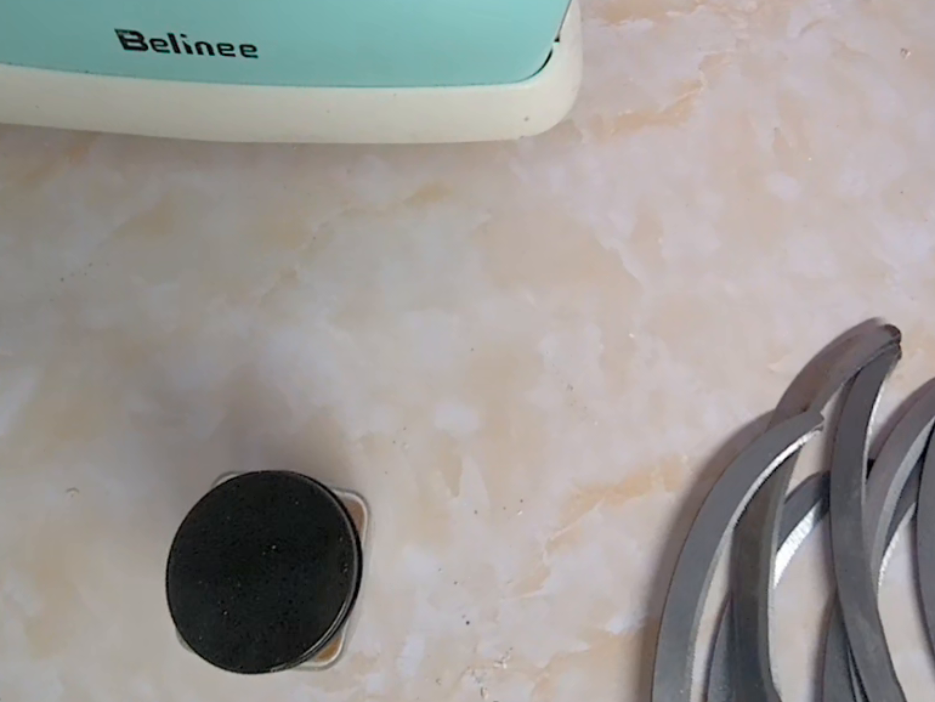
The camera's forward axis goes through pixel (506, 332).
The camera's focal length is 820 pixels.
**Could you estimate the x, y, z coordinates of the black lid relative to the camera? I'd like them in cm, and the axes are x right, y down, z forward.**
[-5.8, 5.4, 18.3]

